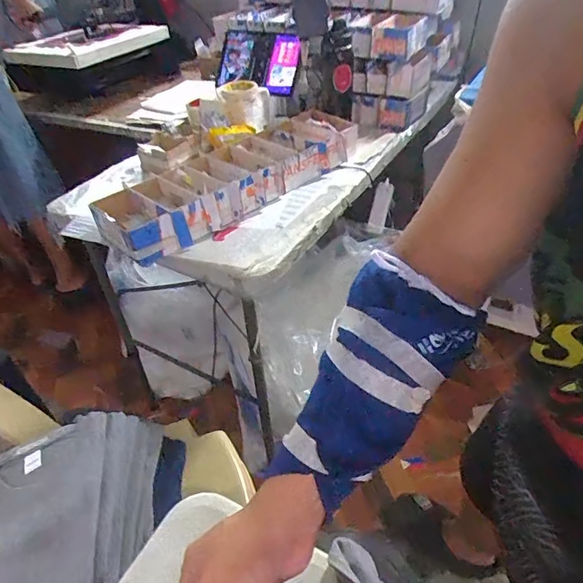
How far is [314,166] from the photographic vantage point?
1072mm

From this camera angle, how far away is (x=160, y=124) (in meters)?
1.515

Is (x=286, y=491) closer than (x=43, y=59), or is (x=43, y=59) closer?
(x=286, y=491)

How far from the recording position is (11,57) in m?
1.710

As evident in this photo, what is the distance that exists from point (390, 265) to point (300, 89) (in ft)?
3.742

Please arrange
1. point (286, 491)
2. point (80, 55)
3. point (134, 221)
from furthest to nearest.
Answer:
point (80, 55)
point (134, 221)
point (286, 491)

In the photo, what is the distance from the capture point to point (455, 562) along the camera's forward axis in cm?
112.4

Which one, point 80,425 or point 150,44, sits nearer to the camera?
point 80,425

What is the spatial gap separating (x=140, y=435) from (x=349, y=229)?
0.721 meters

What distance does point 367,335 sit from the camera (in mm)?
338

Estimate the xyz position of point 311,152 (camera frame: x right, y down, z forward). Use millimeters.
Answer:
(46, -321, 1056)

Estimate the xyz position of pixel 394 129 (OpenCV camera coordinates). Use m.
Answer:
(0.286, -0.450, 1.271)

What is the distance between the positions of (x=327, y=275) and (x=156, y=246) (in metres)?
0.466

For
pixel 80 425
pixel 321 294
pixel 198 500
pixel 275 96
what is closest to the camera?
pixel 198 500

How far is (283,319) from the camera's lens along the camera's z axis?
1114mm

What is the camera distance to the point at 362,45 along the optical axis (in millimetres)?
1171

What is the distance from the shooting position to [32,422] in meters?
0.799

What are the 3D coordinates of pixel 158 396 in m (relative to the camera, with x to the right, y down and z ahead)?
(-0.448, 0.354, 1.546)

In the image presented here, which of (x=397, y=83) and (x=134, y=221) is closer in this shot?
(x=134, y=221)

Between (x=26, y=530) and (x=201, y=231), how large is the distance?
0.556 m

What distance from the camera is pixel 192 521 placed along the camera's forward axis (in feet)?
1.555

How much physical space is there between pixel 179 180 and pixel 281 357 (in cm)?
45.7

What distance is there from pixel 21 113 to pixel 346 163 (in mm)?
1342
